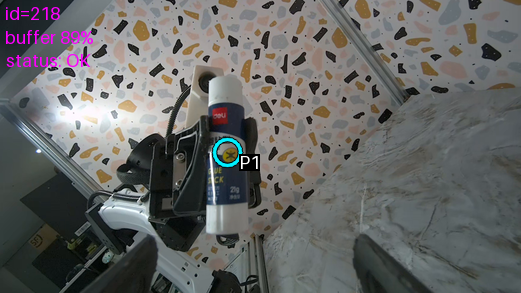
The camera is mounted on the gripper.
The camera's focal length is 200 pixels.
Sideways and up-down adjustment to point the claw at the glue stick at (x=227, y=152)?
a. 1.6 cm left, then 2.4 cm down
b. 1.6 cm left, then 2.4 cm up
b. 1.6 cm left, then 2.4 cm up

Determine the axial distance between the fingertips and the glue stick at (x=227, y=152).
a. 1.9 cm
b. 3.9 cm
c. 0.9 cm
b. 3.9 cm

